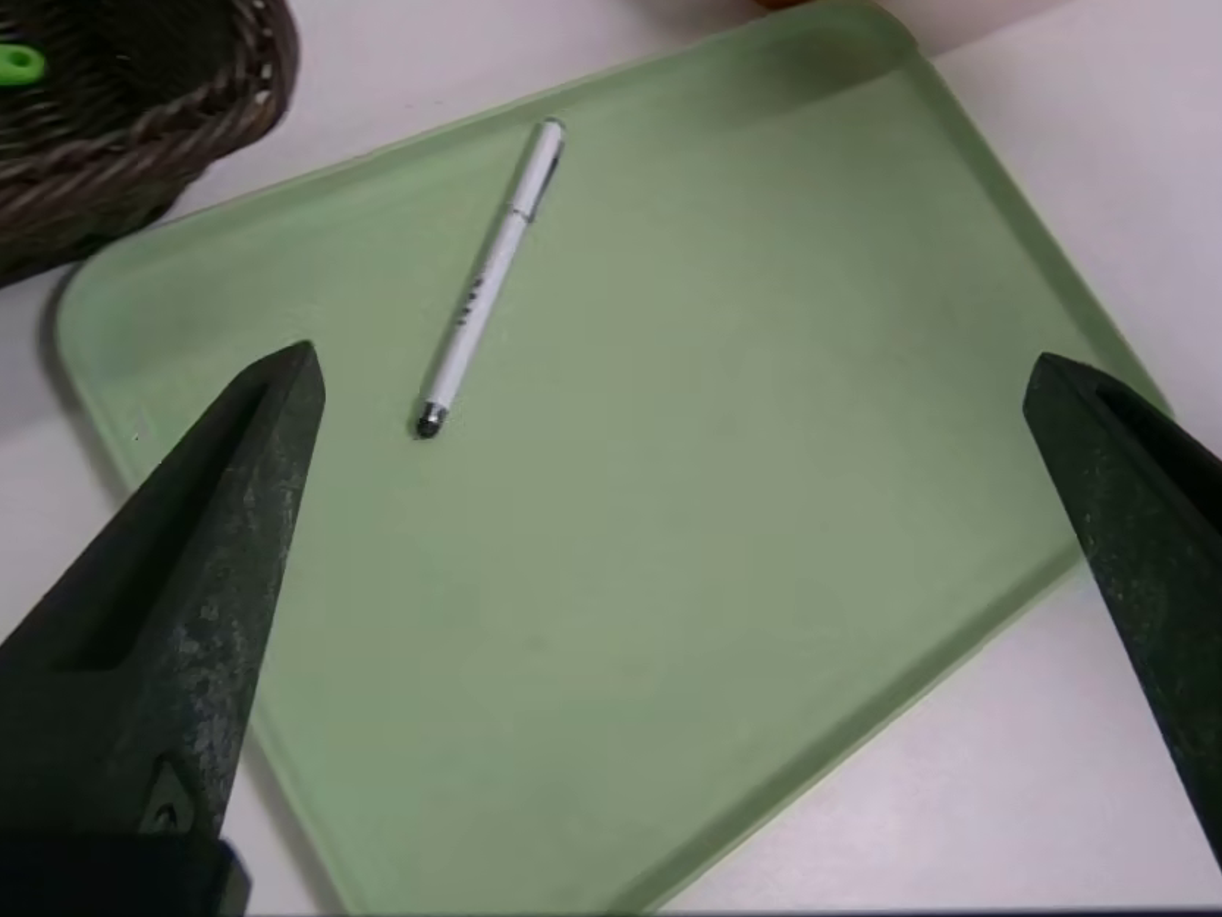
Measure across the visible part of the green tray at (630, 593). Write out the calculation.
Real size ≈ 27.2 cm
Edges: (475, 119), (814, 778)
Apparent size = √((814 − 475)² + (778 − 119)²) = 741 px
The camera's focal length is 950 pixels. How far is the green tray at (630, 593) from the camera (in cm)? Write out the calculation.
Distance from the camera = focal length × real size / apparent size = 950 × 27.2 / 741 = 34.9 cm
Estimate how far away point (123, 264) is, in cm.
31.1
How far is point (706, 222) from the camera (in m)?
0.388
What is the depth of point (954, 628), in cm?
35.8
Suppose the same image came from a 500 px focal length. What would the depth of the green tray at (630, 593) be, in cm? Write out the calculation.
Distance from the camera = focal length × real size / apparent size = 500 × 27.2 / 741 = 18.4 cm
